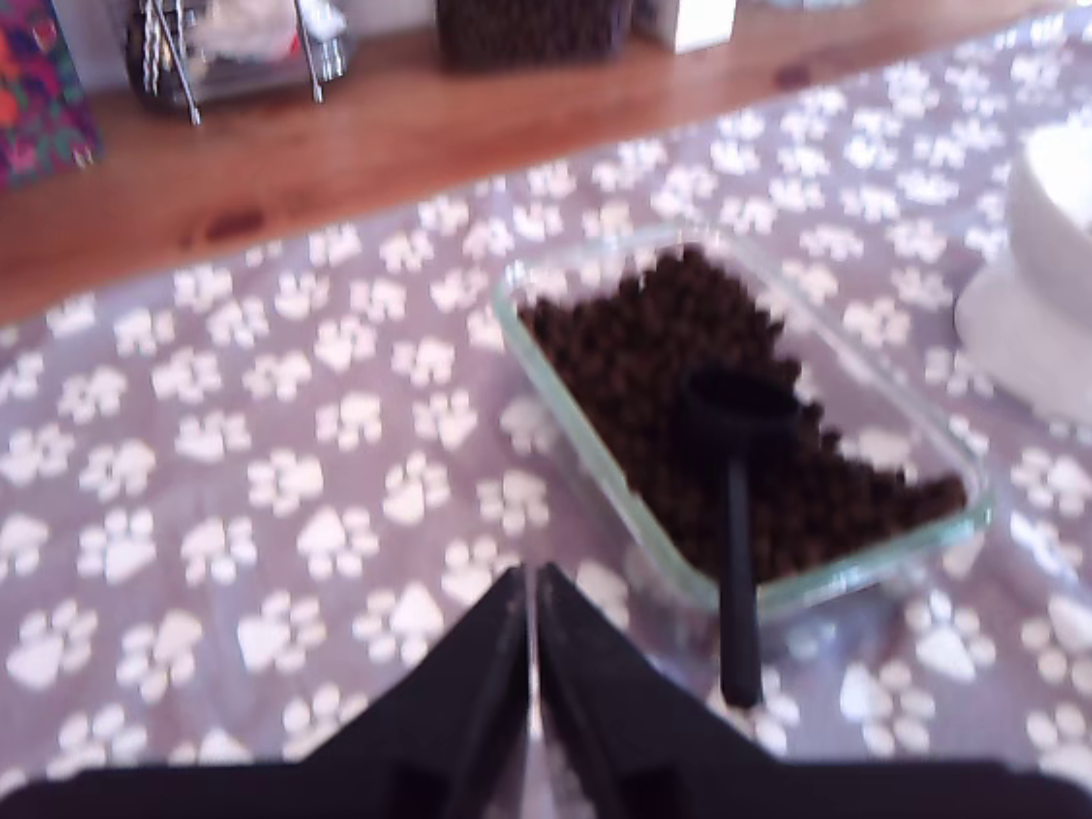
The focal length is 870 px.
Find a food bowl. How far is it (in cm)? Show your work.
Location: (1032, 312)
Opposite edges: (1031, 136), (1031, 401)
Size in pixels = 401 - 136 = 265 px
True size ~ 11.6 cm
Depth = focal length * true size / size in pixels = 870 * 11.6 / 265 = 38.1 cm
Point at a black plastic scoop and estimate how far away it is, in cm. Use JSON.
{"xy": [740, 419], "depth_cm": 30.8}
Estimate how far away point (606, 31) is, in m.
0.65
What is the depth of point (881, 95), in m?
0.61
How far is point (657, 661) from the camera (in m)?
0.31
